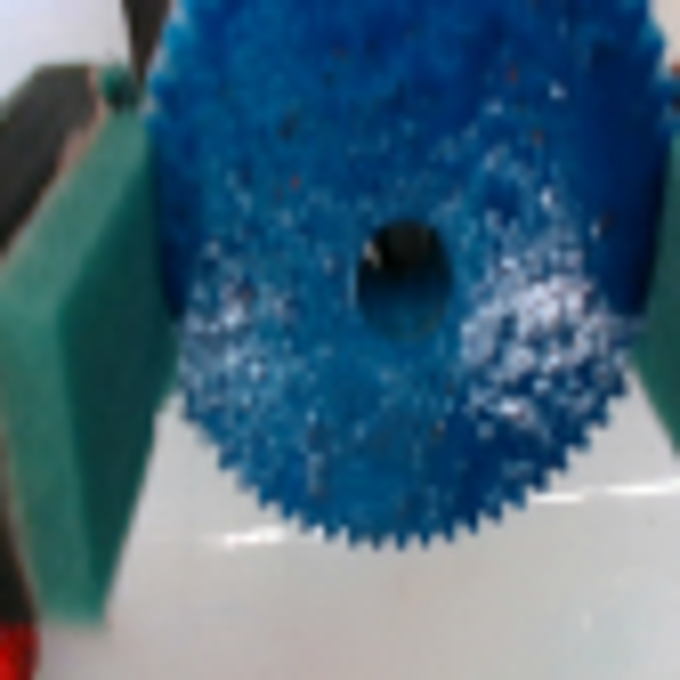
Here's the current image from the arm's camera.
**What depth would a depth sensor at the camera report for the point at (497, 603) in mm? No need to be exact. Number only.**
359

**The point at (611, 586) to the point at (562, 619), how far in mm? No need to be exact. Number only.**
38

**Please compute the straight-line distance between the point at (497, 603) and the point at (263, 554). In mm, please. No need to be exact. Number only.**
153

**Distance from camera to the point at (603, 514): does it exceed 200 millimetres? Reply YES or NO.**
YES

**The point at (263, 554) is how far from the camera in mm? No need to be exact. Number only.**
381

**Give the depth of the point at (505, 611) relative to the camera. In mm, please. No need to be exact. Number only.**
357

